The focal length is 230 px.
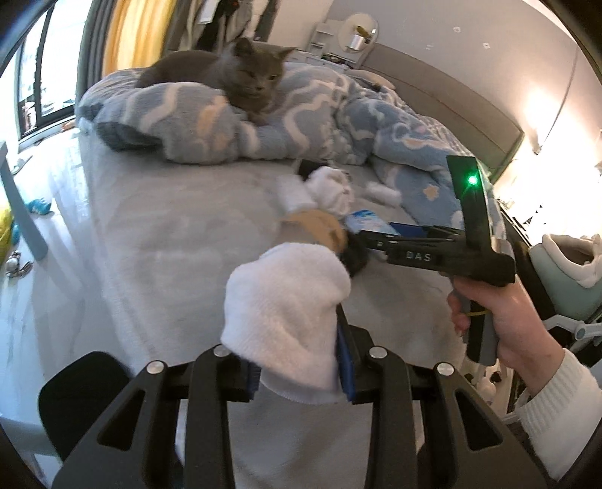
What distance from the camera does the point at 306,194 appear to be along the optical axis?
0.257m

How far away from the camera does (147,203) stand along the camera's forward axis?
20.1cm

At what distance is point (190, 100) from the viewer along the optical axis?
0.672 feet

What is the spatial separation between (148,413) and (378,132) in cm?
49.9

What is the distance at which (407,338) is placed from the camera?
7.45 inches

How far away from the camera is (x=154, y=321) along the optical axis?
14.0 cm

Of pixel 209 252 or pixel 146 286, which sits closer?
pixel 146 286

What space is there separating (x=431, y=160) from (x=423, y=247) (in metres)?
0.269

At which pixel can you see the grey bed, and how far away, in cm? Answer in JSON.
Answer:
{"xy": [158, 233], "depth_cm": 18.3}

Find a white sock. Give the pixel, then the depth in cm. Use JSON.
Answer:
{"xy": [286, 312], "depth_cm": 8.3}

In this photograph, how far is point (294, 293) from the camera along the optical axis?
0.283 feet

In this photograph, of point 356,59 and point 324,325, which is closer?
point 324,325

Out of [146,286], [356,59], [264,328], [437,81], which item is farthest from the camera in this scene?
[356,59]

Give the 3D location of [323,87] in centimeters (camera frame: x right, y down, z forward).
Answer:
(4.6, -31.9, 37.3)

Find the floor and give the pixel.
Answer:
[34,301]

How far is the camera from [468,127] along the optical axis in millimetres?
1186

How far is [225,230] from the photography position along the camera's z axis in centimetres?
20.7

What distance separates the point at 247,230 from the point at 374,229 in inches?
5.89

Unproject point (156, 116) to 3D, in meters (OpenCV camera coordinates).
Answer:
(-0.155, -0.144, 0.185)

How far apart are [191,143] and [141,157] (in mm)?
92
